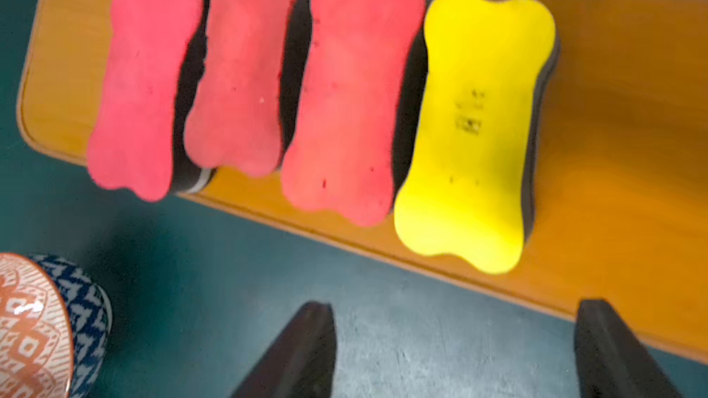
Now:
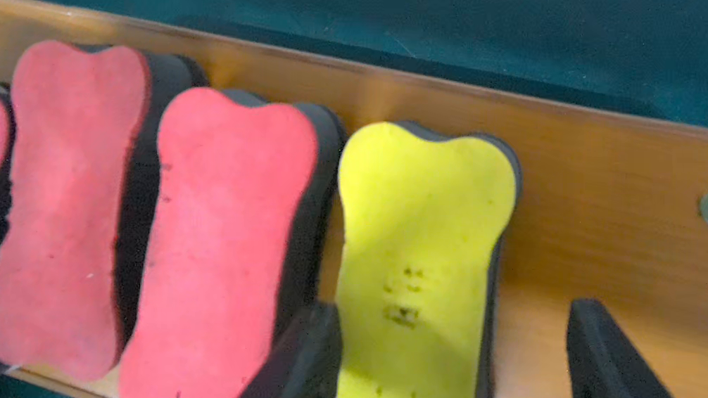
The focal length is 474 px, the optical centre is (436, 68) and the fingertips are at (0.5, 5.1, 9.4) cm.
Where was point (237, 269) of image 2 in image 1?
[367, 91]
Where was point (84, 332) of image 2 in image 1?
[258, 141]
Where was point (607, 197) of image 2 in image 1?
[645, 49]
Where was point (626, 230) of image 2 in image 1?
[661, 74]
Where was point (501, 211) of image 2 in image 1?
[544, 48]
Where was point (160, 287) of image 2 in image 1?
[311, 107]
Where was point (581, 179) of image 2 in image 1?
[623, 36]
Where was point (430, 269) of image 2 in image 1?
[490, 91]
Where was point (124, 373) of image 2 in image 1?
[286, 169]
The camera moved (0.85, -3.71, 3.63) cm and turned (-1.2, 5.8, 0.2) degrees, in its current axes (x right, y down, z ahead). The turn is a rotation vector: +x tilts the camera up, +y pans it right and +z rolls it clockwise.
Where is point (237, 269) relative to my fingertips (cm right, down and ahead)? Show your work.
Match in image 1: (367, 91)
Lens distortion: small
With the camera's turn undone = (367, 91) rotated by (1.2, -5.8, -0.2) degrees = (317, 82)
Shift in y = 82 − 269 = -187 px
Pixels from centre = 82 − 68 = 14 px
Depth = (focal length × move down − pixels from centre × move ahead) / shift = (474 × (-3.71) − 14 × 3.63) / (-187) = (-1758.54 − 50.82) / (-187) = -1809.36 / (-187) = 9.7 cm
Right of the camera ≈ -4.1 cm
Down from the camera ≈ 3.8 cm
Offset = (right, down, depth) − fingertips = (-4.1, 3.8, 9.7) − (0.5, 5.1, 9.4) = (-4.6, -1.3, 0.3) cm
Between the fingers? maybe
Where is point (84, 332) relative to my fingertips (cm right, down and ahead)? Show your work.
Match in image 1: (258, 141)
Lens distortion: small
With the camera's turn undone = (258, 141) rotated by (1.2, -5.8, -0.2) degrees = (202, 135)
Shift in y = 135 − 332 = -197 px
Pixels from centre = 135 − 68 = 67 px
Depth = (focal length × move down − pixels from centre × move ahead) / shift = (474 × (-3.71) − 67 × 3.63) / (-197) = (-1758.54 − 243.21) / (-197) = -2001.75 / (-197) = 10.2 cm
Right of the camera ≈ -7.6 cm
Down from the camera ≈ 5.3 cm
Offset = (right, down, depth) − fingertips = (-7.6, 5.3, 10.2) − (0.5, 5.1, 9.4) = (-8.1, 0.2, 0.8) cm
Between the fingers? no
